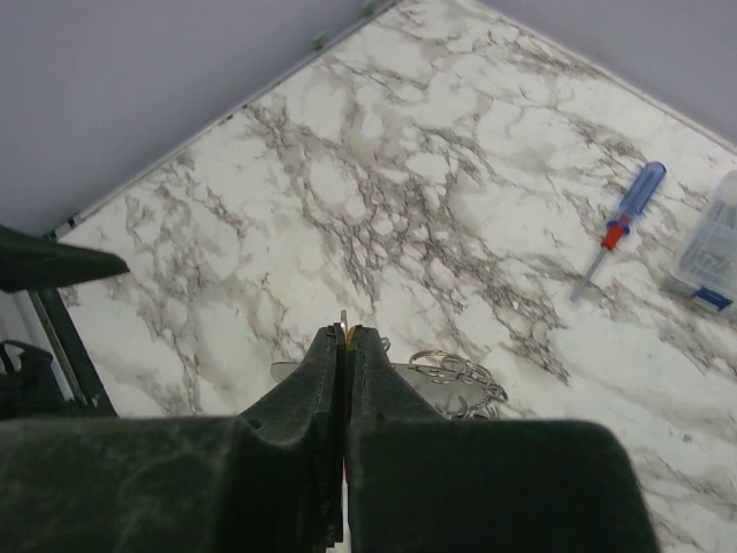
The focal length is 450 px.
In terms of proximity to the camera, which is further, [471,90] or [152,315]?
[471,90]

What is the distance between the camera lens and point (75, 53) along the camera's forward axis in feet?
1.707

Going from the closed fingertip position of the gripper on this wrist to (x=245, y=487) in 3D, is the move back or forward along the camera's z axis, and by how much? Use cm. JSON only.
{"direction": "back", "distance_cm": 11.1}

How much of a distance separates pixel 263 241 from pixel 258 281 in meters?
0.053

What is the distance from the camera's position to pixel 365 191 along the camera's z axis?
1.811ft

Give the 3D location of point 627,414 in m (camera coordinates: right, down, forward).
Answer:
(0.231, 0.122, 0.406)

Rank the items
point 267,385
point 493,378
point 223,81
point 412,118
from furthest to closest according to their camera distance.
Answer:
point 223,81 → point 412,118 → point 267,385 → point 493,378

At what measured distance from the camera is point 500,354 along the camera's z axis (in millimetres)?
446

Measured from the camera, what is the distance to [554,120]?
1.812 feet

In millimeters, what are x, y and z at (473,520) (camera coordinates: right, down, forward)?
(6, 15, 28)

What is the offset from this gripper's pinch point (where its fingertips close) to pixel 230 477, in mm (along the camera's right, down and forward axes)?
(-5, -4, -114)

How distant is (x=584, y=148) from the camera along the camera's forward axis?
0.529 meters

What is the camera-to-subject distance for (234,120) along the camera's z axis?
64.1 centimetres

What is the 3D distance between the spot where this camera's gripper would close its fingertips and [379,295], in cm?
34.4

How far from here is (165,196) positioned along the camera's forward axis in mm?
602

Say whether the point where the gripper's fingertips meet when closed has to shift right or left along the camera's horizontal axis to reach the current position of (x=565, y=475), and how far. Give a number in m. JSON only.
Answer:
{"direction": "right", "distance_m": 0.019}

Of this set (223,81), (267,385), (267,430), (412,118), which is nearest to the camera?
(267,430)

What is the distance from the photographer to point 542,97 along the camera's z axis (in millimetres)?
570

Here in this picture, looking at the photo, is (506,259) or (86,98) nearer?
(506,259)

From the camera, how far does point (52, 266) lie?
0.250 m

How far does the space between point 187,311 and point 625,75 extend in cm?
61.0

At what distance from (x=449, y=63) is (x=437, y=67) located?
0.018 metres

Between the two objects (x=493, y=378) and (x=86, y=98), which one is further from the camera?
(x=86, y=98)

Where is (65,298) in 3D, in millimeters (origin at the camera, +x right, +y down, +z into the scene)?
(-384, 24, 559)

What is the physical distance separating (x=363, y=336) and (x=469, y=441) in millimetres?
98

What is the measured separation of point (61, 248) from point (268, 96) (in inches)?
18.70

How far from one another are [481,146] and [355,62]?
240 mm
